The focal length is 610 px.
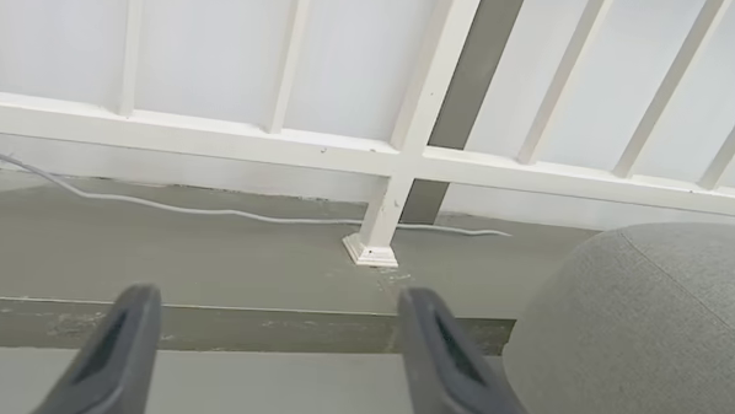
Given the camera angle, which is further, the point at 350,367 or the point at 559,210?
the point at 559,210

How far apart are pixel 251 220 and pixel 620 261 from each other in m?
0.528

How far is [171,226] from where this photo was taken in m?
0.856

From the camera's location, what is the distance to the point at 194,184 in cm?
101.5

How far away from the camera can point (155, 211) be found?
0.882 metres

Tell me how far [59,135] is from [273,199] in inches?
16.39

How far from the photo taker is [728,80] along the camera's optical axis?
111.8cm

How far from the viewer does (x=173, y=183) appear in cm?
99.6

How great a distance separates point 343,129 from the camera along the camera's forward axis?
1.093 metres

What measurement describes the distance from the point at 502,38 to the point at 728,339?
2.076ft

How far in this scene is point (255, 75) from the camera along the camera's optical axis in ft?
3.245

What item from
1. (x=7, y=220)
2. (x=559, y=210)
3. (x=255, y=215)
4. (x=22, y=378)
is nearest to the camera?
(x=22, y=378)

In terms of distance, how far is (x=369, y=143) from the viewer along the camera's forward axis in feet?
2.823

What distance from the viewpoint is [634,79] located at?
1.123m

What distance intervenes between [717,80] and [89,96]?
1022mm

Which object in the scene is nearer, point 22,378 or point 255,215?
point 22,378

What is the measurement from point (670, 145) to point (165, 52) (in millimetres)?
868

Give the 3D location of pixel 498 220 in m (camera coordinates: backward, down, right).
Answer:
(-1.225, 0.028, 0.246)

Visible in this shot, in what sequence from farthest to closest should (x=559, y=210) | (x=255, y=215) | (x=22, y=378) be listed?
1. (x=559, y=210)
2. (x=255, y=215)
3. (x=22, y=378)

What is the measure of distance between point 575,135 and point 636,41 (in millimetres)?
170

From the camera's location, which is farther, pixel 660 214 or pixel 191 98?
pixel 660 214

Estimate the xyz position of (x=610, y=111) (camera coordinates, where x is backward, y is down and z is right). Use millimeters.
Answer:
(-1140, -161, 409)

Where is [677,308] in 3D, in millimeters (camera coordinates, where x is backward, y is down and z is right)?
(-574, 92, 270)
